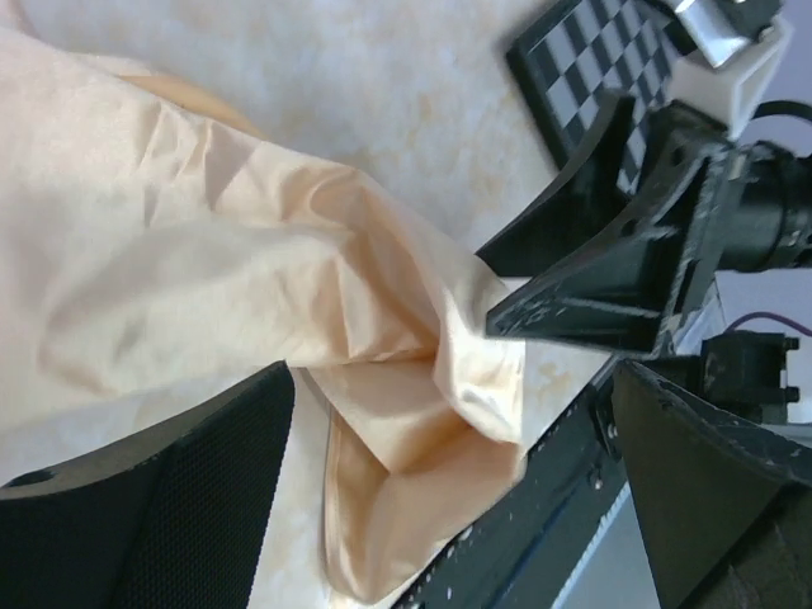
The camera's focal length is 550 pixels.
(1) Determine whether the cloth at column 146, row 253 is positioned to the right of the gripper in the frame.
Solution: no
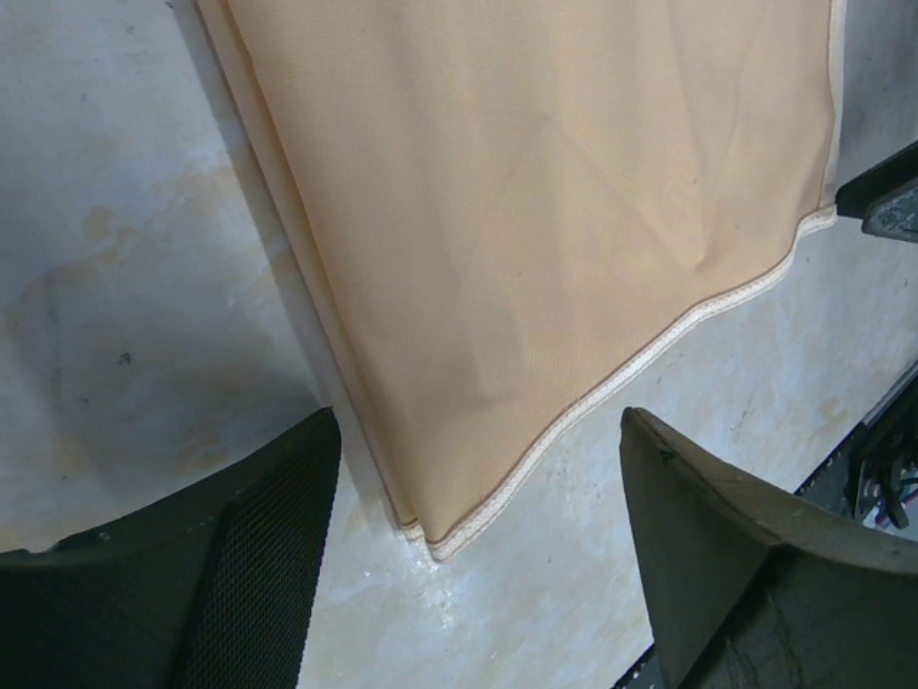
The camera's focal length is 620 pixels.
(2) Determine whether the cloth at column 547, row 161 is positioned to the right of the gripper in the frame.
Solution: yes
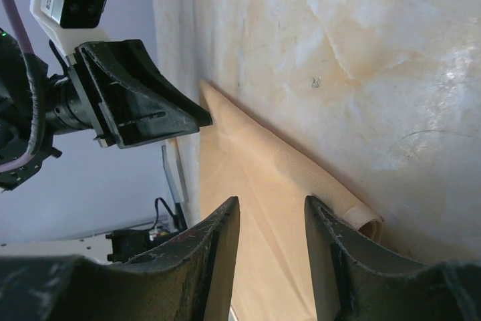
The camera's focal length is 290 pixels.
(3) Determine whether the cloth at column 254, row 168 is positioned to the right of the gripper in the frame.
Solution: no
